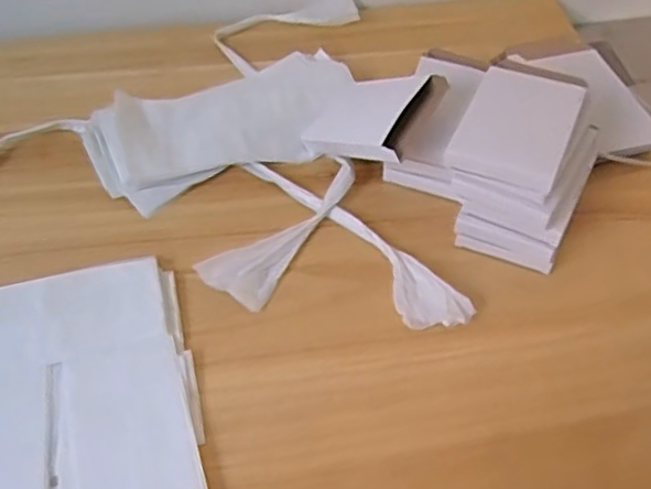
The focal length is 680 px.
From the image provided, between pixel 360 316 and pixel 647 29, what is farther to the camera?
pixel 647 29

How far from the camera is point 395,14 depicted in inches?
33.67

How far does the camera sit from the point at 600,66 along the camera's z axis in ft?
2.43

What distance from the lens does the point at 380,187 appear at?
26.06 inches

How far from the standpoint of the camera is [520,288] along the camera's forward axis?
58.0 centimetres

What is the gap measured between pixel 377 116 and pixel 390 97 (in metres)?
0.02

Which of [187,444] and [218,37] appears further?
[218,37]

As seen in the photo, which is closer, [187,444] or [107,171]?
[187,444]

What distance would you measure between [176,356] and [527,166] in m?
0.32

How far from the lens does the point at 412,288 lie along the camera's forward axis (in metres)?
0.57

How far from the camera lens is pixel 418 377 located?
1.727 feet

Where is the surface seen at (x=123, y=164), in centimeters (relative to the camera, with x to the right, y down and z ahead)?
(-19.0, -7.5, 64.2)

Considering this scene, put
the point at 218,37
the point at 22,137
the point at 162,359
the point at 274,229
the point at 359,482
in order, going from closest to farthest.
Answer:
the point at 359,482 < the point at 162,359 < the point at 274,229 < the point at 22,137 < the point at 218,37

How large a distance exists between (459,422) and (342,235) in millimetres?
201

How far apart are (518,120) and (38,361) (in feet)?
1.42

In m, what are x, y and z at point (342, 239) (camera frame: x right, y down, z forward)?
(0.015, -0.005, 0.615)

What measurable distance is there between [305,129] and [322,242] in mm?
138

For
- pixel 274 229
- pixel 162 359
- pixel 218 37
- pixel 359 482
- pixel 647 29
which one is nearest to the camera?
pixel 359 482

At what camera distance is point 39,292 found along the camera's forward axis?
570mm

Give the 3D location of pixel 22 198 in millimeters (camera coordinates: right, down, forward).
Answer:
(-294, -44, 661)

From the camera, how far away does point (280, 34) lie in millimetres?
838

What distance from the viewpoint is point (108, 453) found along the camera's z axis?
1.583 feet

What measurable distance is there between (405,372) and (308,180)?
0.23m
